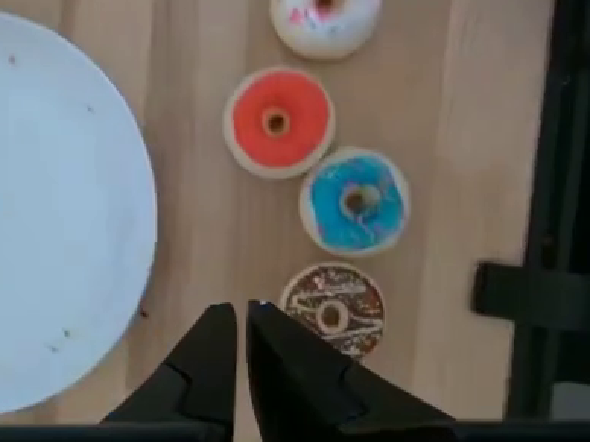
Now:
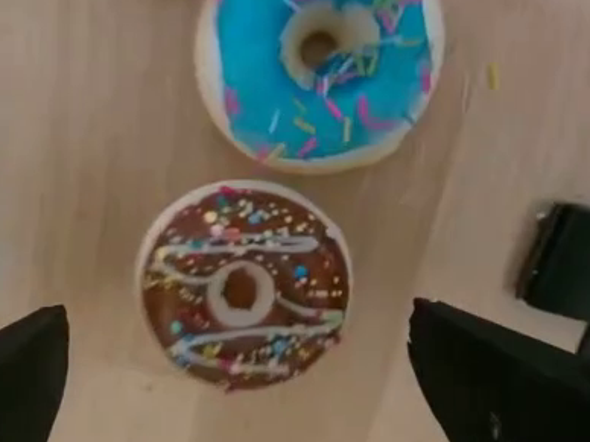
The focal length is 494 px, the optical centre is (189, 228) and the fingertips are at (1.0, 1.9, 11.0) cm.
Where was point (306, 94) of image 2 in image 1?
[353, 223]
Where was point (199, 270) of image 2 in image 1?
[312, 305]
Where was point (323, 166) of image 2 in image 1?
[364, 253]
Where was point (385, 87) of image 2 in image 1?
[385, 218]
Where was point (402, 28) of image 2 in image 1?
[389, 194]
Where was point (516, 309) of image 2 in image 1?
[474, 317]
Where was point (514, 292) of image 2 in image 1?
[471, 308]
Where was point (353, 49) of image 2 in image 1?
[370, 202]
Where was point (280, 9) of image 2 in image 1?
[337, 190]
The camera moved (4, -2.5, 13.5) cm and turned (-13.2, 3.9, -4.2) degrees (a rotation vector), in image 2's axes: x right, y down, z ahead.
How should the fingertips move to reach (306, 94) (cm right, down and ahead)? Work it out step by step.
In image 1: (353, 223)
Lens distortion: small
Without the rotation = (353, 223) rotated by (13.2, -3.9, 4.2) degrees = (324, 119)
Parallax in y = 119 - 94 = 25 px
Pixels from centre = 119 - 228 = -109 px
Depth = (focal length * move down - pixels from centre * move ahead) / parallax = (494 * (-2.5) - (-109) * 13.5) / 25 = (-1235 - (-1471.5)) / 25 = 236.5 / 25 = 9.5 cm
Right of the camera = (x - centre x) * depth / focal length = (306 - 189) * 9.5 / 494 = 2.2 cm
Down from the camera = (y - centre y) * depth / focal length = (94 - 228) * 9.5 / 494 = -2.6 cm
From the fingertips = (right, down, depth) - fingertips = (2.2, -2.6, 9.5) - (1.0, 1.9, 11.0) = (1.2, -4.5, -1.5) cm
If I closed now, would that point be between the fingertips? no
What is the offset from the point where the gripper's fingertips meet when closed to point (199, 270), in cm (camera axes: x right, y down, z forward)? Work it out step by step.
In image 1: (312, 305)
Lens distortion: small
Without the rotation = (312, 305) rotated by (13.2, -3.9, 4.2) degrees = (274, 198)
Parallax in x = 274 - 199 = 75 px
Pixels from centre = 274 - 189 = 85 px
Depth = (focal length * move right - pixels from centre * move ahead) / parallax = (494 * 4 - 85 * 13.5) / 75 = (1976 - 1147.5) / 75 = 828.5 / 75 = 11.0 cm
Right of the camera = (x - centre x) * depth / focal length = (199 - 189) * 11.0 / 494 = 0.2 cm
Down from the camera = (y - centre y) * depth / focal length = (270 - 228) * 11.0 / 494 = 0.9 cm
From the fingertips = (right, down, depth) - fingertips = (0.2, 0.9, 11.0) - (1.0, 1.9, 11.0) = (-0.8, -1.0, 0.0) cm
If I closed now, would that point be between the fingertips? yes
